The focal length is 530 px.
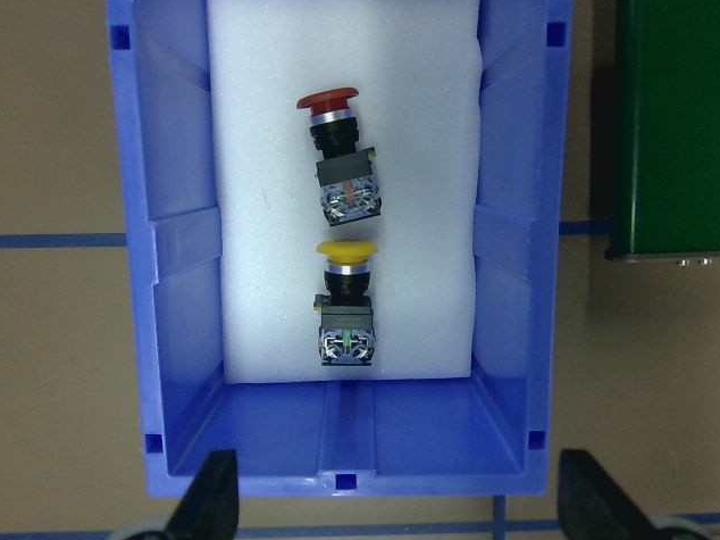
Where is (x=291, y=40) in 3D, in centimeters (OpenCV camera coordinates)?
(-4.3, -14.3, 32.9)

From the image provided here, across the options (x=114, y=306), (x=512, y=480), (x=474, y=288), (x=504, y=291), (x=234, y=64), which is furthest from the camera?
(x=114, y=306)

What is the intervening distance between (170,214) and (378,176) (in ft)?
0.444

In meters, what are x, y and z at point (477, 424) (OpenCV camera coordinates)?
(0.069, 0.090, 0.308)

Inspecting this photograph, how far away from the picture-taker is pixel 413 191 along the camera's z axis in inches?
13.63

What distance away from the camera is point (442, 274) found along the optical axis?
356mm

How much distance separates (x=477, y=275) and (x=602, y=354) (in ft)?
0.428

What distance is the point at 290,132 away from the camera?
0.339m

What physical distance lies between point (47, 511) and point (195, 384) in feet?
0.731

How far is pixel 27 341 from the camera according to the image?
15.45 inches

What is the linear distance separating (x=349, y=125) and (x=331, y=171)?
2.9 centimetres

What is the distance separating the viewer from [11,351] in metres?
0.394

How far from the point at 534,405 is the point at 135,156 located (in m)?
0.221

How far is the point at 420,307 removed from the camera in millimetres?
359

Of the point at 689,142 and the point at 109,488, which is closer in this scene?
the point at 689,142

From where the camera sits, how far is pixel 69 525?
0.417 m

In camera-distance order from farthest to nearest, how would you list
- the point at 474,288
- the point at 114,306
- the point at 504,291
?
the point at 114,306 > the point at 474,288 > the point at 504,291

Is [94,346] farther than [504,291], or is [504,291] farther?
[94,346]

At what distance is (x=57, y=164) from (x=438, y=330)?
0.956 ft

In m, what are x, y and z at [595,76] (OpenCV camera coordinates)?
(0.162, -0.133, 0.362)

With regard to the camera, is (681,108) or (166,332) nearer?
(166,332)

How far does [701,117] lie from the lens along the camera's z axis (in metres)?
0.302

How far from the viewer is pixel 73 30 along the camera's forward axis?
0.356 meters
